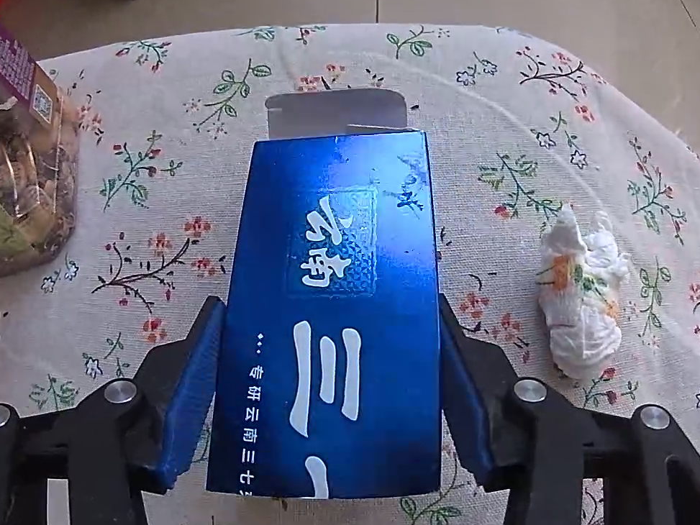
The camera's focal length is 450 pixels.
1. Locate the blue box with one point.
(x=335, y=289)
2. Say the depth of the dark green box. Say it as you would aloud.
Not in the image.
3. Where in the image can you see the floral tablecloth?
(x=688, y=159)
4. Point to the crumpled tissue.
(x=580, y=295)
